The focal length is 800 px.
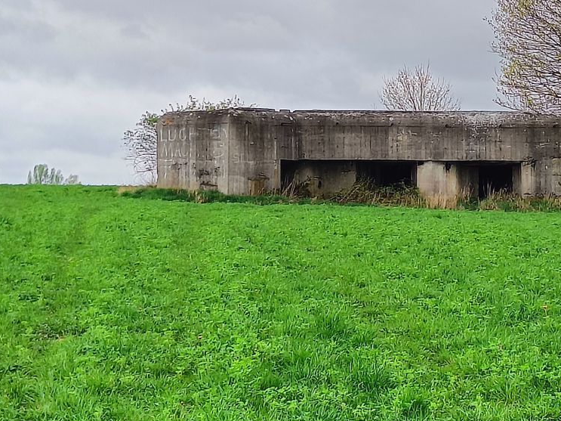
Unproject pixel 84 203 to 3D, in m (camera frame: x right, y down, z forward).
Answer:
(-6.14, -0.27, 26.54)

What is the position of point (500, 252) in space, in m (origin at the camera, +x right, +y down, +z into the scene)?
(4.44, 0.85, 15.75)

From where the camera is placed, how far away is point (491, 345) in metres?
9.52

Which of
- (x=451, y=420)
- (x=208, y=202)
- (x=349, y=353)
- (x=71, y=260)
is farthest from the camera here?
(x=208, y=202)

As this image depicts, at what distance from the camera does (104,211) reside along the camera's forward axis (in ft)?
77.7

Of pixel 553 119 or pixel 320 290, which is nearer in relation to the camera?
pixel 320 290

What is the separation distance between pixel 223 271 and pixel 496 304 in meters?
5.00

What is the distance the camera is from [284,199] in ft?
94.7

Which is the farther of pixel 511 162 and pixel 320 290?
pixel 511 162

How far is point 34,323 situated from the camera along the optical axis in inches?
468

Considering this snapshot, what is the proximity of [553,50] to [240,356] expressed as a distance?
1065 inches

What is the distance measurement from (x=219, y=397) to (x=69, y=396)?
62.8 inches

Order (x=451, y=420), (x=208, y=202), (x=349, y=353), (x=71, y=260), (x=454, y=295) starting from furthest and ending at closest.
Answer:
(x=208, y=202) → (x=71, y=260) → (x=454, y=295) → (x=349, y=353) → (x=451, y=420)

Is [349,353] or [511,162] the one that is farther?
[511,162]

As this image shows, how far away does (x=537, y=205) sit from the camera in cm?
2850

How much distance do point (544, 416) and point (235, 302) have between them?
561 centimetres

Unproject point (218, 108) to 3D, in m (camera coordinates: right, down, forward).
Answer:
(-2.40, -4.10, 32.31)

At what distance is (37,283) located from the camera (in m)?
14.4

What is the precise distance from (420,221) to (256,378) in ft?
43.2

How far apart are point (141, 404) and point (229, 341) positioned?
1.97 meters

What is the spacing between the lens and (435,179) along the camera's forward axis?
29993 mm

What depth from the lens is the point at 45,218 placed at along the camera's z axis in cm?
2230

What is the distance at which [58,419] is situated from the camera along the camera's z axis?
810cm
